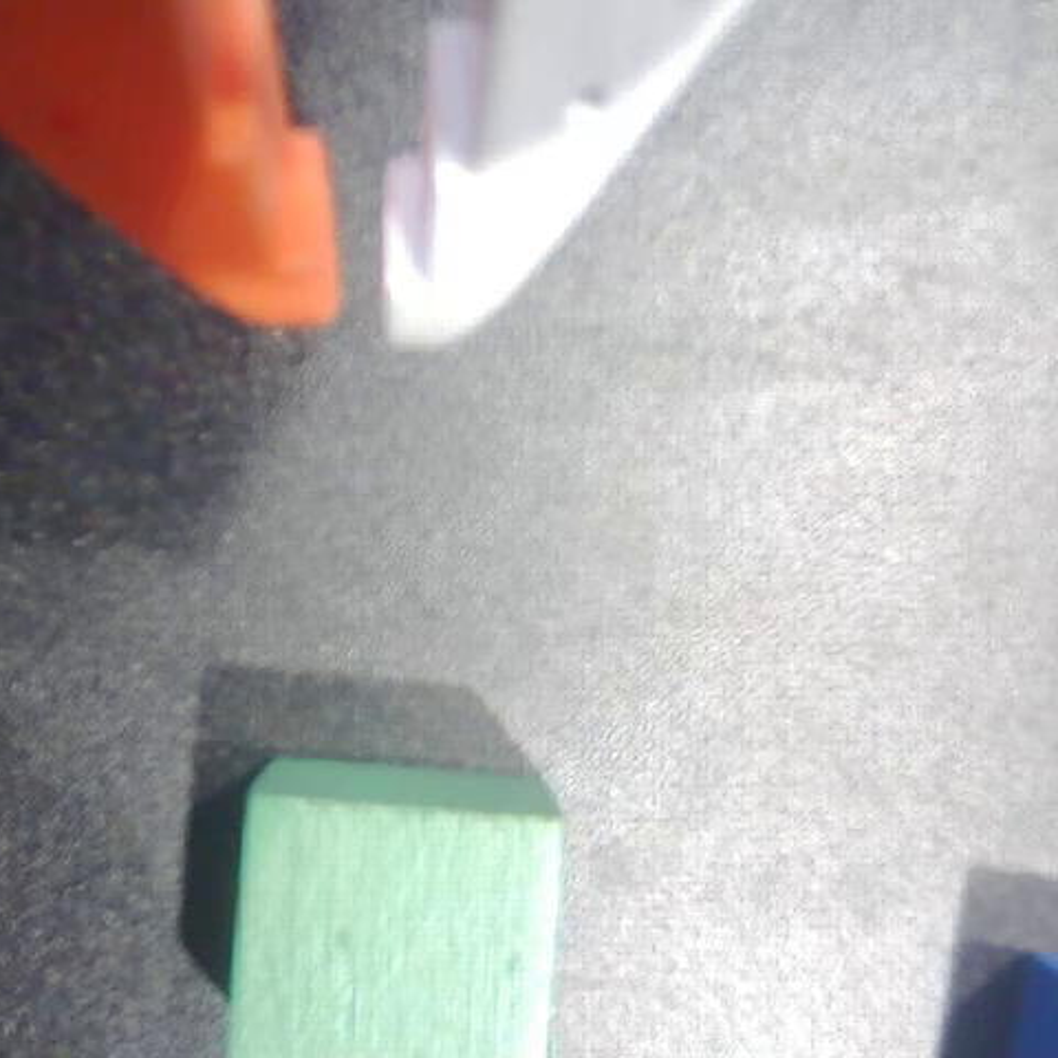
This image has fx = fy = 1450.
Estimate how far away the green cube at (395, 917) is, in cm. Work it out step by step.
Actual span ≈ 3.0 cm
Endpoints: (239, 906), (553, 929)
Span in pixels = sqrt((553 - 239)^2 + (929 - 906)^2) = 315 px
Distance = focal length * actual span / span in pixels = 1450 * 3.0 / 315 = 13.8 cm
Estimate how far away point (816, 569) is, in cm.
16.4
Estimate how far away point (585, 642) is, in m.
0.160
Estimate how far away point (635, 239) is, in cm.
16.5
